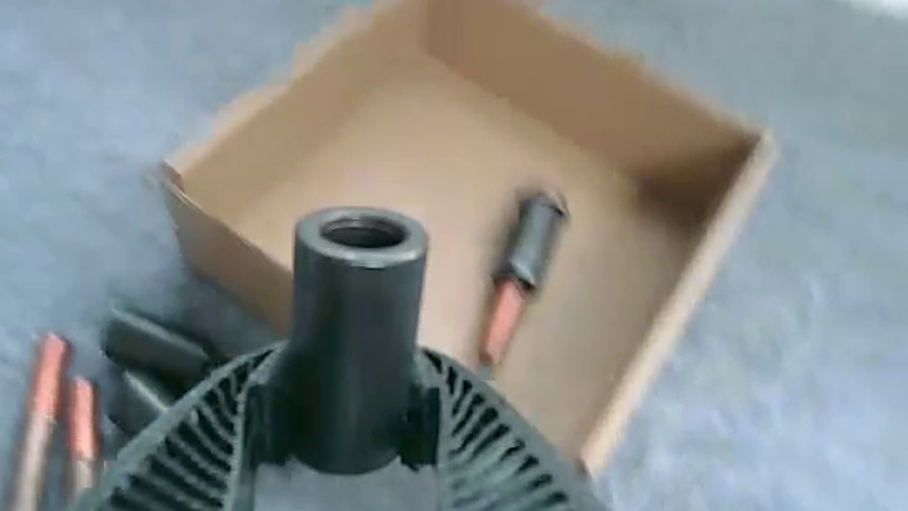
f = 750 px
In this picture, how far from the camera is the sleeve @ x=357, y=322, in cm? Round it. Around 10 cm.
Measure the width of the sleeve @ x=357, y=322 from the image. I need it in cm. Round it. Around 2 cm.
